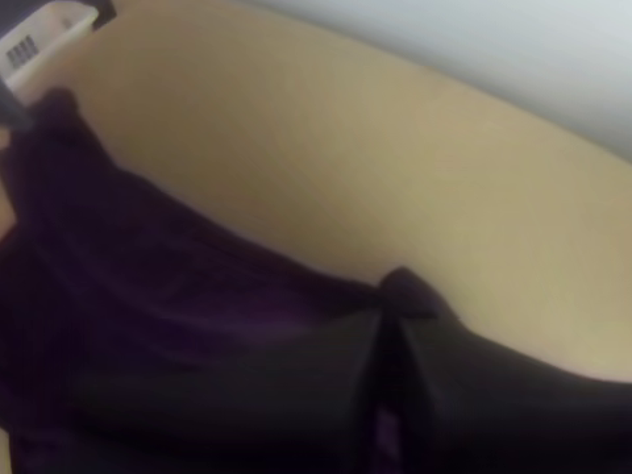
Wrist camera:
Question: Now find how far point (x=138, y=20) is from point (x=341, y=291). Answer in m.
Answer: 0.634 m

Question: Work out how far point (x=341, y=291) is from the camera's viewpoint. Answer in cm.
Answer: 32.9 cm

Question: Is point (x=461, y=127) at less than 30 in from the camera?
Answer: Yes

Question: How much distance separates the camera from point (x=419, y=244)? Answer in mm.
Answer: 368 mm

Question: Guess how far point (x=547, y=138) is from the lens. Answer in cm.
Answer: 40.8 cm

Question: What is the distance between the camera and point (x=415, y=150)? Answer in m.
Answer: 0.424 m

